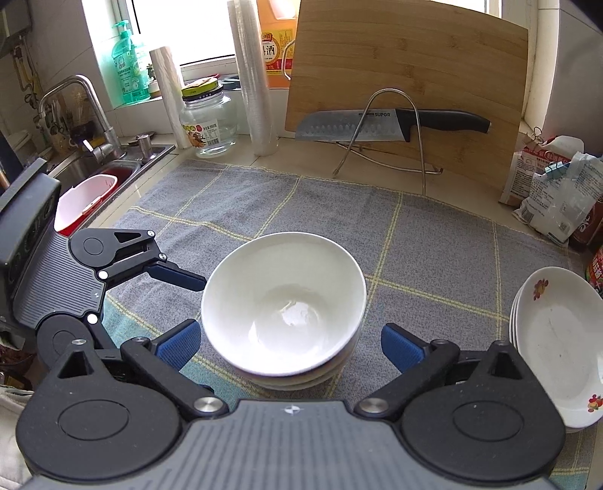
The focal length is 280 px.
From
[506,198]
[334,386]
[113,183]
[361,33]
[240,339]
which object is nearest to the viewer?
[240,339]

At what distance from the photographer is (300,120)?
16.37 inches

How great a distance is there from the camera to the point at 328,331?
0.203 meters

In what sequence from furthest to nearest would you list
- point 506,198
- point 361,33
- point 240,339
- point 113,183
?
point 113,183 > point 506,198 > point 361,33 > point 240,339

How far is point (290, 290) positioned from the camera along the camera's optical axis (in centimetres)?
22.9

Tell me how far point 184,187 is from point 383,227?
1.103ft

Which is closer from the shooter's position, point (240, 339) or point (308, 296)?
point (240, 339)

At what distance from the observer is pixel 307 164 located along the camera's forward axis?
45.9cm

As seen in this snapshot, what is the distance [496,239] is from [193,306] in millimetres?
392

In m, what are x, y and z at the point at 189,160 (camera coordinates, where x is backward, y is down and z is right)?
(-0.525, -0.197, -0.207)

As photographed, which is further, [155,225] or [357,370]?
[155,225]

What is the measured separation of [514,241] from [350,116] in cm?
29.5

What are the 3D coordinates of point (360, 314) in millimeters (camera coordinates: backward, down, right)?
(-162, 34, 41)

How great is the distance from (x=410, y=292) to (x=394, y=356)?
17.1 centimetres

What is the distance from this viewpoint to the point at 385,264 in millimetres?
302

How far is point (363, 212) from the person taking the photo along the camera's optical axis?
0.360m

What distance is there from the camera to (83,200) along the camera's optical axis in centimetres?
57.5

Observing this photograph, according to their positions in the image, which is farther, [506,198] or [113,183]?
[113,183]

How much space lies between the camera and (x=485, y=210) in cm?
34.4

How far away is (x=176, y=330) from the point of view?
0.379ft

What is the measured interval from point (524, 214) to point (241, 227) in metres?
0.424

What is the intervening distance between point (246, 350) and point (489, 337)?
0.772 ft

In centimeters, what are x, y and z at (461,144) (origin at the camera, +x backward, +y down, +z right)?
(-30.4, -15.0, 22.7)
